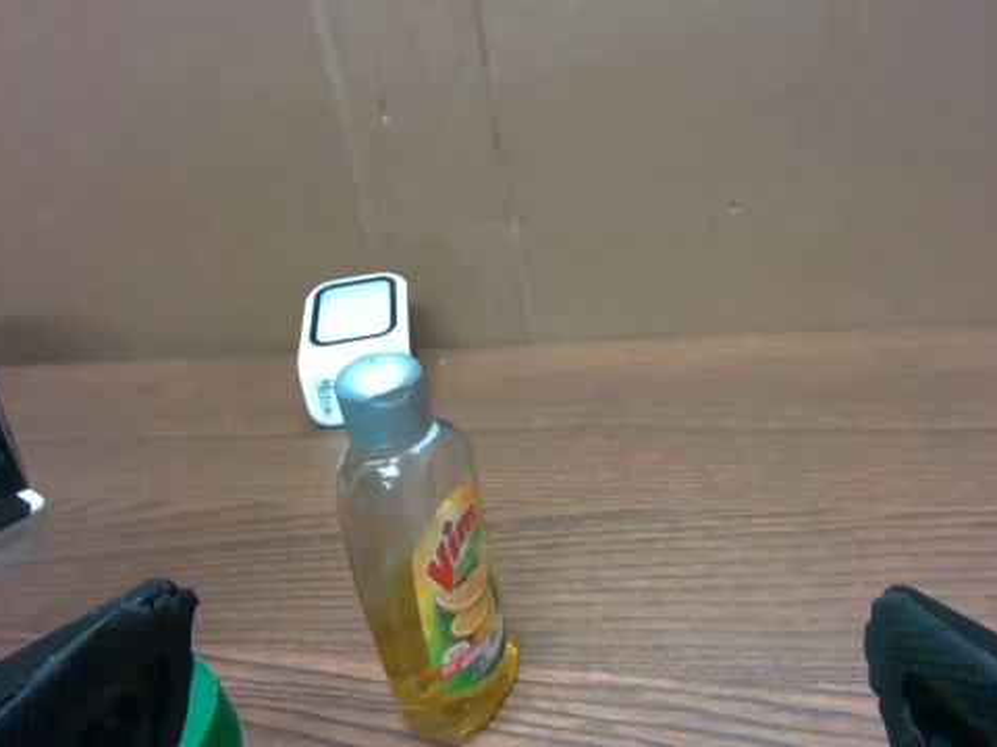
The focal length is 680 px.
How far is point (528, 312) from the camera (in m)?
0.649
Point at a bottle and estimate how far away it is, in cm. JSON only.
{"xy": [408, 486], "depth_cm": 24.0}
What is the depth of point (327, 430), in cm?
54.7
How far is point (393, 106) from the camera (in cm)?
58.7
